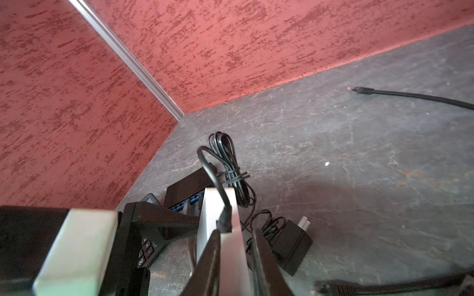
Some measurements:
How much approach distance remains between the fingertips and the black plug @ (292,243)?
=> 68 mm in the pointing direction.
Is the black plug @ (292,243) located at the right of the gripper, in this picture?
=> yes
